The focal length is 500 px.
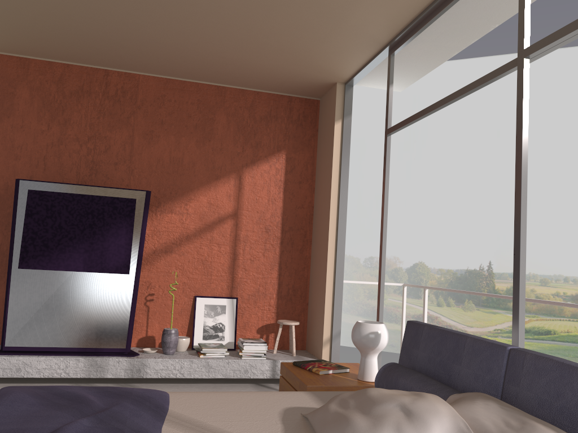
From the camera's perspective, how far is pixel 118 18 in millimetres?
4153

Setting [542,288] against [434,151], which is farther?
[434,151]

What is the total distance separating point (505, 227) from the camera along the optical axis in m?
20.0

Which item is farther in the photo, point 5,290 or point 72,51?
point 72,51

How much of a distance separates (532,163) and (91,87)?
61.7 feet

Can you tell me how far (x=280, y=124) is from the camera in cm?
570

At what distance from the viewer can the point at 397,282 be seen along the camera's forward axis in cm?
2163

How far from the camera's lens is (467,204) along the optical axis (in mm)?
20766

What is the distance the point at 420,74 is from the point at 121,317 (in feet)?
12.2

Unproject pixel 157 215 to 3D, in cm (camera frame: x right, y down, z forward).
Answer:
(-139, -1, 529)

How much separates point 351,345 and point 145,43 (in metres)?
19.5

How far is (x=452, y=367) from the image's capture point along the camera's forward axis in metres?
2.26

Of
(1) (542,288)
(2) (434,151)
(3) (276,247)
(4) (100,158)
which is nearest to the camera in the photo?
(4) (100,158)

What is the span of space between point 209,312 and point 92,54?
2.86 m

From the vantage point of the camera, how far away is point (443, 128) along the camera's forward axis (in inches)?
847

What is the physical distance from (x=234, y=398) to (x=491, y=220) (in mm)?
19831

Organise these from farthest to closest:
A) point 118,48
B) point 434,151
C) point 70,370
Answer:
point 434,151 > point 118,48 > point 70,370

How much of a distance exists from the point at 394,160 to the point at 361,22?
61.7 ft

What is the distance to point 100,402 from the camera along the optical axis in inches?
83.2

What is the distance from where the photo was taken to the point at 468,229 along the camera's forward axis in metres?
20.6

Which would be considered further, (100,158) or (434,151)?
(434,151)

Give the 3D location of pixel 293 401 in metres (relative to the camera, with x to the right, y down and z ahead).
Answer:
(0.02, 0.89, 2.42)

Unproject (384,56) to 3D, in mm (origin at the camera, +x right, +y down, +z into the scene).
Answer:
(861, -1441, 4507)
